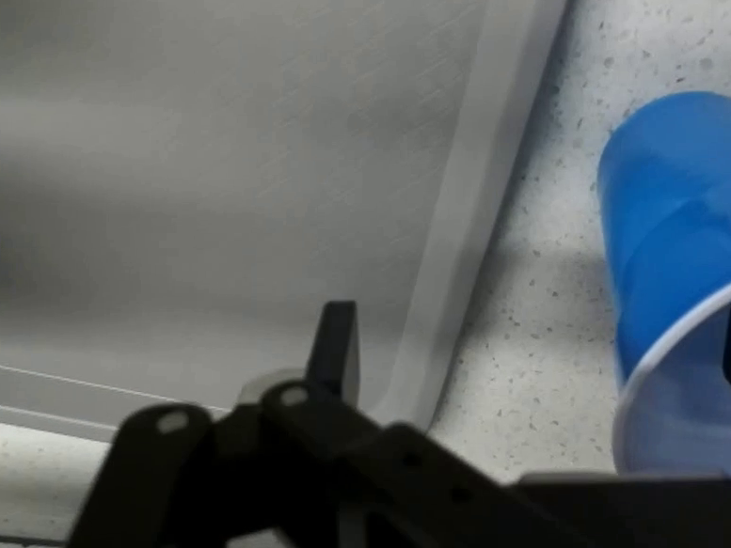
1. Taking depth into account, what's the distance between the tapered blue plastic cup at (708, 185) and pixel (144, 321), in centimeters?
~23.1 cm
2. What's the camera depth reading for the tapered blue plastic cup at (708, 185), in centimeters?
About 15.5 cm.
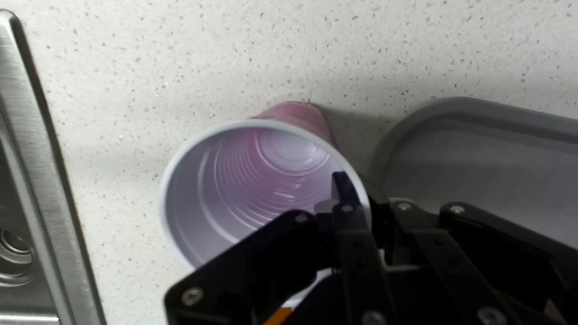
3. Taking depth into account, what's the distance between the purple cup at (239, 185) and the grey tray at (474, 180), in centimeters?
~19.4 cm
4. What's the camera depth reading for the grey tray at (474, 180), in centimeters?
About 27.2 cm.
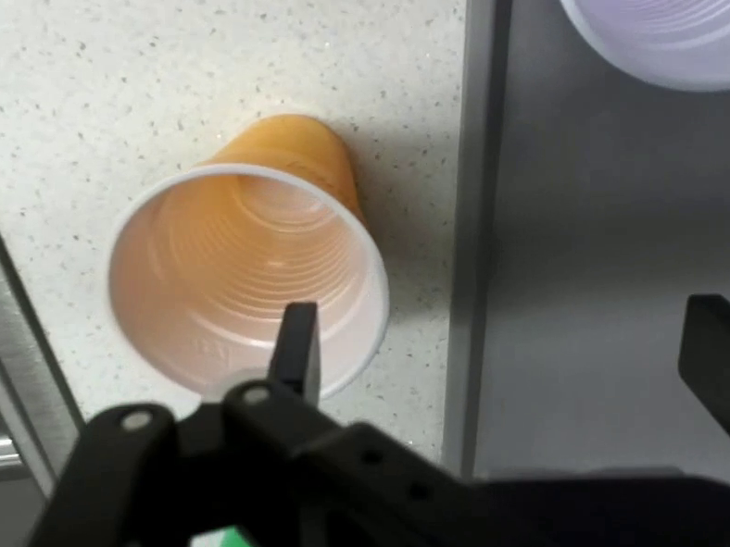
5. Taking depth into account, what's the distance between the purple cup at (729, 8) and the orange cup at (238, 258), in centimeters?
~20.6 cm
6. What's the camera depth reading for pixel (288, 418), in centimeters?
About 10.7 cm.
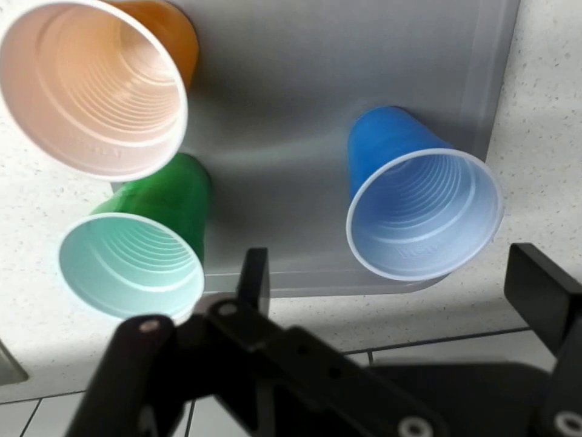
7. Taking depth into account, what's the distance between pixel (260, 171) and the blue cup at (385, 136), in centimeters?
~13.0 cm
8. What's the camera depth reading for the blue cup at (385, 136), in centimeters?
About 27.9 cm.
